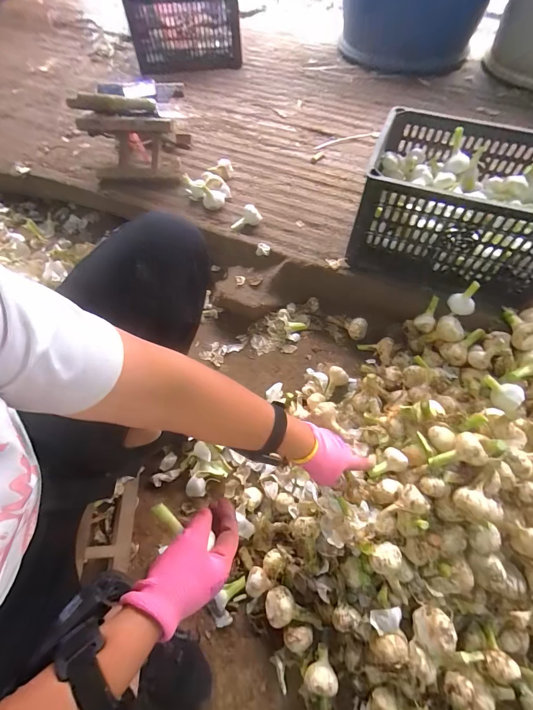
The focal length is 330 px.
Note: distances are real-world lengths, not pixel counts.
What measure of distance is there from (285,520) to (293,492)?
52 mm

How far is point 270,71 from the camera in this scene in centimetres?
132.9

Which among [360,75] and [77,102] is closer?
[77,102]

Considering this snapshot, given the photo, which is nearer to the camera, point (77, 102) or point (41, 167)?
point (77, 102)

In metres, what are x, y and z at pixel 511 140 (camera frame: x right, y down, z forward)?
(0.536, -0.471, 0.716)

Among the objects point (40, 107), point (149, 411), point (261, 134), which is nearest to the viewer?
point (149, 411)

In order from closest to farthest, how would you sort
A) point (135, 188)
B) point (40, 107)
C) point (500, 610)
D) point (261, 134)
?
point (500, 610), point (135, 188), point (261, 134), point (40, 107)

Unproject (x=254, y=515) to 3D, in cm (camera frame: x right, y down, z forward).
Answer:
(-2.4, 31.1, 63.4)

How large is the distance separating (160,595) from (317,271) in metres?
0.723

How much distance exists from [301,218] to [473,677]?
0.991 metres

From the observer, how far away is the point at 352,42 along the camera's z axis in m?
1.348

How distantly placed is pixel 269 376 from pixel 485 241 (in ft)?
1.763

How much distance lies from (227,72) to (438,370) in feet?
4.749

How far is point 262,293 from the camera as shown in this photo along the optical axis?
0.837m

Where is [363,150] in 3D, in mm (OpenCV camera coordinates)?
(315, -667, 1062)

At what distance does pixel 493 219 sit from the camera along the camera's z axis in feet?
2.017

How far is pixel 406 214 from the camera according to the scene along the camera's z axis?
0.671 m

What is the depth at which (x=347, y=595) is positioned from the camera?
1.770ft

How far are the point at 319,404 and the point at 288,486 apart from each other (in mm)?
174

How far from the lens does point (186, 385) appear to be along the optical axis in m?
0.336

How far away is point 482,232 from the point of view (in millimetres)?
645

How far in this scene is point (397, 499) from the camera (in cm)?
52.8

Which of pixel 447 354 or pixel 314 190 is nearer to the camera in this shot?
pixel 447 354
